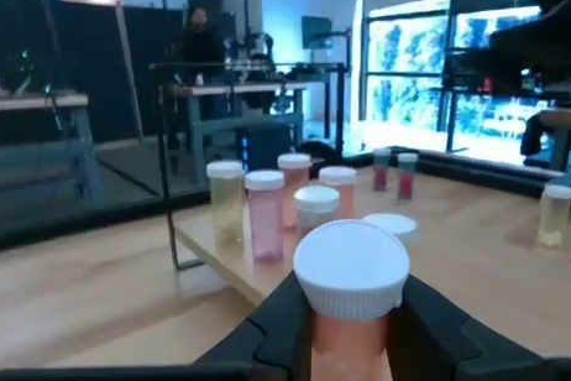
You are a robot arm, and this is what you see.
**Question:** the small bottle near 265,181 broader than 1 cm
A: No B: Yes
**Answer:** B

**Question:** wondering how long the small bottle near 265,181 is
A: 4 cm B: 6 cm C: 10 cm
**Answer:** B

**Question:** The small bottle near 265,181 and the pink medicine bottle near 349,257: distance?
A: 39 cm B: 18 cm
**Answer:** B

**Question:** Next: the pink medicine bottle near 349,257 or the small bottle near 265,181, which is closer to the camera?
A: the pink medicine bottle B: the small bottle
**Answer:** A

